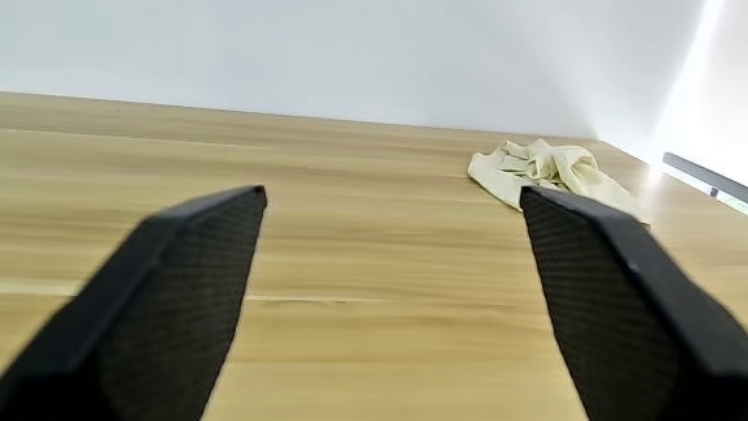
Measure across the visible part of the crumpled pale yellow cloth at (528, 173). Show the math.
Real size ≈ 19.9 cm
Edges: (468, 167), (620, 184)
Size in pixels = √((620 - 468)² + (184 - 167)²) = 153 px
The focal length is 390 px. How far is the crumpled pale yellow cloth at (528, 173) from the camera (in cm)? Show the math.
Distance = focal length × real size / size in pixels = 390 × 19.9 / 153 = 50.7 cm
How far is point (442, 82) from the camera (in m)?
0.713
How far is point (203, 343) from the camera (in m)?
0.073
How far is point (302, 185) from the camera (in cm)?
46.6
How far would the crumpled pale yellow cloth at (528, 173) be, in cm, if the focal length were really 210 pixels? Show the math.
Distance = focal length × real size / size in pixels = 210 × 19.9 / 153 = 27.3 cm
